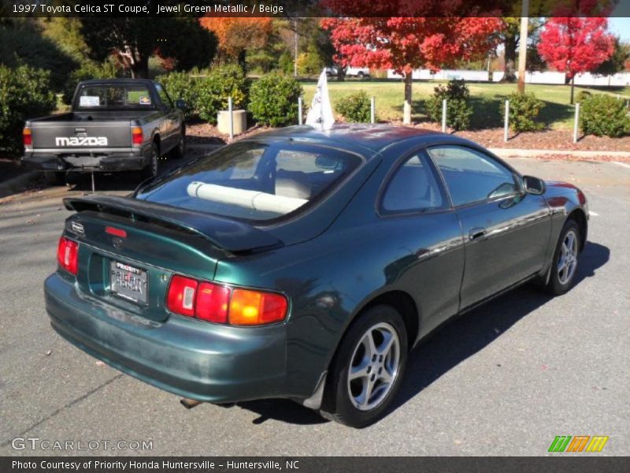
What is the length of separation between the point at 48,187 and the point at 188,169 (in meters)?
7.59

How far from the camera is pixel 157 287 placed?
3.08 metres

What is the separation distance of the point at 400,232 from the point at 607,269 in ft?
12.2

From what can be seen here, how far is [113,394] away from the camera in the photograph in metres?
3.80

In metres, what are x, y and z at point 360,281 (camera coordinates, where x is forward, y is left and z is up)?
(3.24, -0.23, -0.23)

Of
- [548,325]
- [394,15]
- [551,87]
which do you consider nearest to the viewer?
[548,325]

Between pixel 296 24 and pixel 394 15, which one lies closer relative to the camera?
pixel 394 15

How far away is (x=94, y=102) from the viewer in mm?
11586

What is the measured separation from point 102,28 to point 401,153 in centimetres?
2652

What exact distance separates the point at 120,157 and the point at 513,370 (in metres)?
7.23

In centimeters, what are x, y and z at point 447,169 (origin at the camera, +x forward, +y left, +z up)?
(436, -91, 46)

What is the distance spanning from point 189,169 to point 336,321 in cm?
177

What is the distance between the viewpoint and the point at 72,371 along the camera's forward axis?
13.4 ft

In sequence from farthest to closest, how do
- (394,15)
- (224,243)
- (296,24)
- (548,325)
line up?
(296,24) → (394,15) → (548,325) → (224,243)

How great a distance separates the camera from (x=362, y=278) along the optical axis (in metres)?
3.26

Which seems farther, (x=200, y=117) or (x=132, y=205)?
(x=200, y=117)

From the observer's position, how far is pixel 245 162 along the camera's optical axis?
415cm

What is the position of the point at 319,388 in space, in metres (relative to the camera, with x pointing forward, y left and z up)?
(3.17, -0.02, -0.76)

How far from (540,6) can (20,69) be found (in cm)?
4248

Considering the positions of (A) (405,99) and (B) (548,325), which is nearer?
(B) (548,325)

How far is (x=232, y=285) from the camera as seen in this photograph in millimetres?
2869

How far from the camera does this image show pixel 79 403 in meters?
3.69

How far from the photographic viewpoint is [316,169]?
3.79m
